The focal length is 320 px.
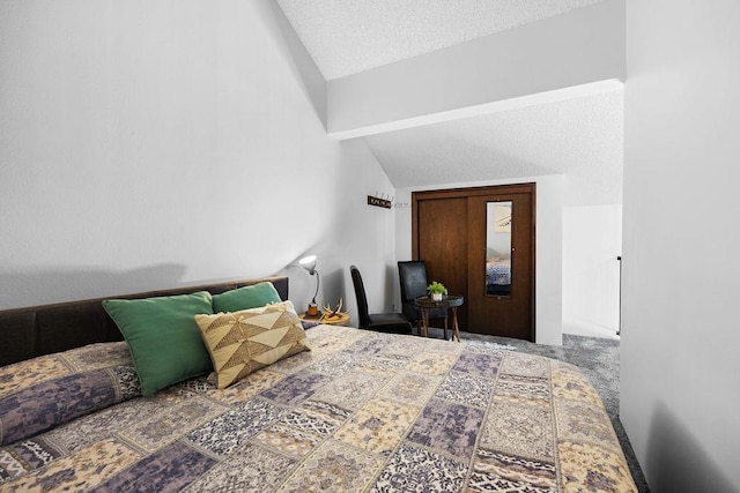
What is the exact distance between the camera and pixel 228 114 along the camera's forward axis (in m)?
2.28

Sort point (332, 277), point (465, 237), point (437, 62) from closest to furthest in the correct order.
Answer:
point (437, 62) < point (332, 277) < point (465, 237)

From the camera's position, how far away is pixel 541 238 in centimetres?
389

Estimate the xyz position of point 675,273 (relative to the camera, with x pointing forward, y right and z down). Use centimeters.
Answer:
(130, 122, 11)

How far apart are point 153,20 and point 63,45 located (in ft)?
1.75

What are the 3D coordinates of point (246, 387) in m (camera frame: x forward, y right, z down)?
(1.37, -0.52, 0.60)

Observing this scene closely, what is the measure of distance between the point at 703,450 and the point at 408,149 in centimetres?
345

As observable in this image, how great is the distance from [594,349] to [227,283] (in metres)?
3.87

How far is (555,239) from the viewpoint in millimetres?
3820

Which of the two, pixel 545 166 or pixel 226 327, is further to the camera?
pixel 545 166

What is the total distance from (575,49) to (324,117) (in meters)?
2.10

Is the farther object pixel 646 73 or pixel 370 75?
pixel 370 75

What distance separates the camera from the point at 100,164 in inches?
64.5

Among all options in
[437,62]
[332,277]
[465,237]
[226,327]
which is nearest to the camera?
[226,327]

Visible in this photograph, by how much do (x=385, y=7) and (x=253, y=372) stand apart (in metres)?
2.73

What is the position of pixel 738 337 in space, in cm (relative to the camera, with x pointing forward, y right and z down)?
(90, 102, 25)

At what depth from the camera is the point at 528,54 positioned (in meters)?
2.35

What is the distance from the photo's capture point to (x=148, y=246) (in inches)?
72.5

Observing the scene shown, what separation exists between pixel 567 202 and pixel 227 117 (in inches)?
162

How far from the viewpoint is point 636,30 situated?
6.04ft

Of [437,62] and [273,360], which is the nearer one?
[273,360]

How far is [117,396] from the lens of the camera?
123 centimetres

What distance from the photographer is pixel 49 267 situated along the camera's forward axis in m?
1.49
